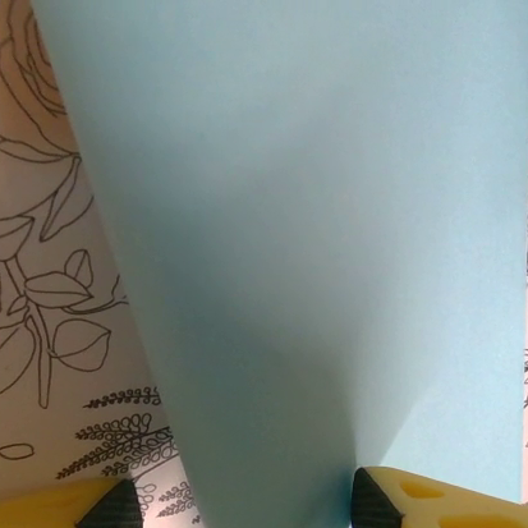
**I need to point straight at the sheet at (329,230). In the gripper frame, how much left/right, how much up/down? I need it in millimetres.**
16 millimeters to the right and 45 millimeters up

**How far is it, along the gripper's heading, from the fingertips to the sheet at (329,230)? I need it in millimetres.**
17 millimeters

